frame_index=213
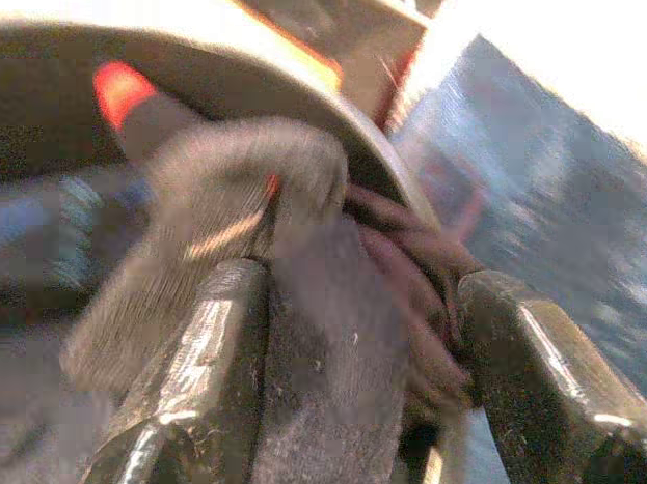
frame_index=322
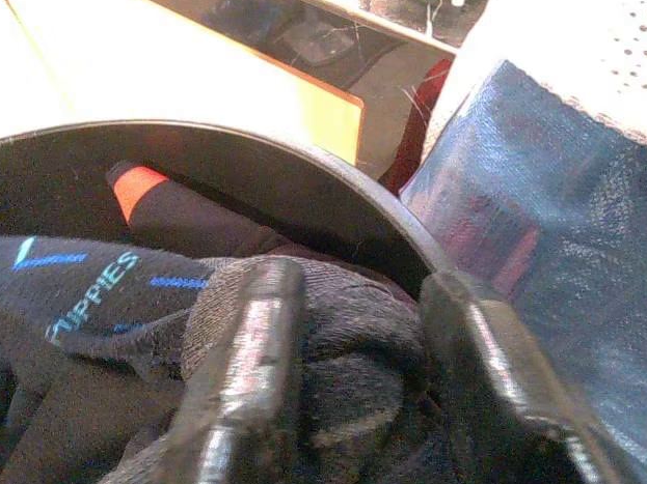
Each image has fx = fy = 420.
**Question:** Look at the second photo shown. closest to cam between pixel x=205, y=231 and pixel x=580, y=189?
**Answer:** Pixel x=205, y=231

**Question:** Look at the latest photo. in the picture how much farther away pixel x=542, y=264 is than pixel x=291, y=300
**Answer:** 0.216 meters

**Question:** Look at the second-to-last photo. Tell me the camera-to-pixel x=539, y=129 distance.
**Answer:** 0.275 meters

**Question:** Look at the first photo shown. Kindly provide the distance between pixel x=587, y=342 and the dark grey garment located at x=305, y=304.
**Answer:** 0.053 meters

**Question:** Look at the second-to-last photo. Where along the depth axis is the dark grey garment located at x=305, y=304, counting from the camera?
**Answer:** 0.093 meters

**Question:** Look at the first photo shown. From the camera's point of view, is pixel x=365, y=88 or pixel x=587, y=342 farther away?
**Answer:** Pixel x=365, y=88

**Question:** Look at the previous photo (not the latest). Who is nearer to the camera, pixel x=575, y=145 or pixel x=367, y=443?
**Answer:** Pixel x=367, y=443

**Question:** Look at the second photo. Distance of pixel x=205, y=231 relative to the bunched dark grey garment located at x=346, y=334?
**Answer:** 0.126 meters

